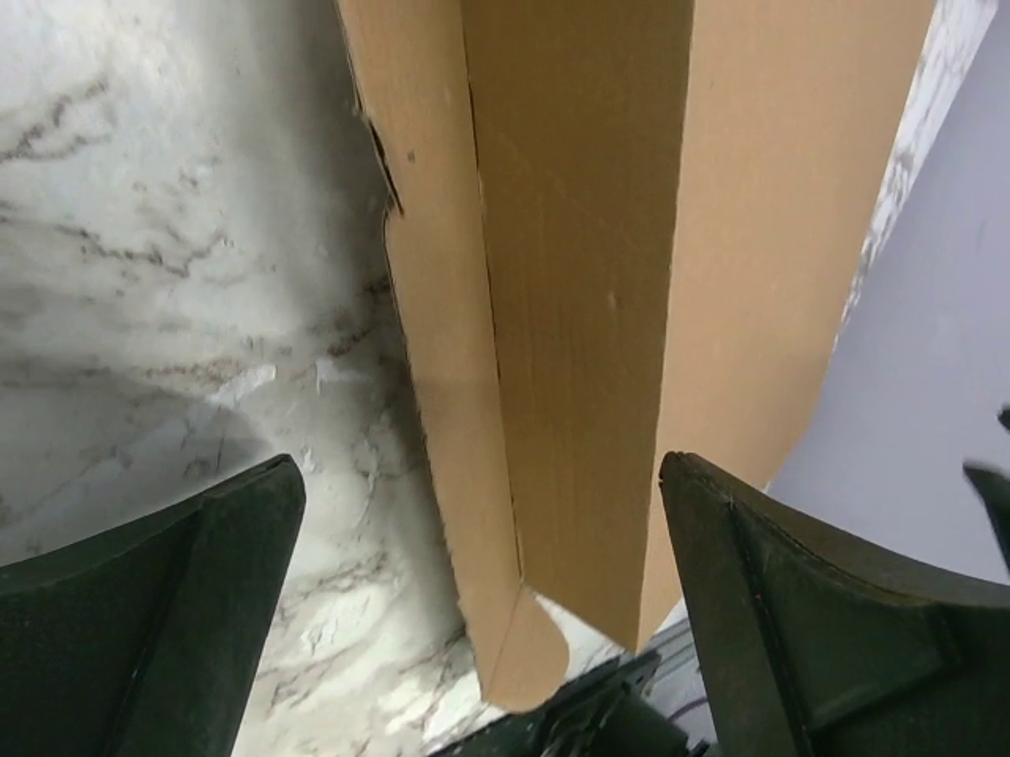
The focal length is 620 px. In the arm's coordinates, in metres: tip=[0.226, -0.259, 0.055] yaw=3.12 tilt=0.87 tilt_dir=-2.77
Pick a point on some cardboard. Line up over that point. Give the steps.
Cardboard: at (625, 235)
Spot straight below the gripper: (422, 428)
Gap right in the image: about 0.043 m
Gap up in the image: about 0.047 m
Image right, in the arm's axes = (cos(yaw), sin(yaw)) = (cos(3.12), sin(3.12)) = (-1.000, 0.022)
Image up, in the arm's axes = (-sin(yaw), cos(yaw)) = (-0.022, -1.000)
Move = gap right * image right + gap up * image up = 0.043 * (-1.000, 0.022) + 0.047 * (-0.022, -1.000) = (-0.044, -0.046) m
New position = tip + move = (0.226, -0.259) + (-0.044, -0.046) = (0.182, -0.305) m
Length of the move = sqrt((-0.044)^2 + (-0.046)^2) = 0.064 m
Lined up to begin with (within 0.02 m)? 0.064 >= 0.02, so no
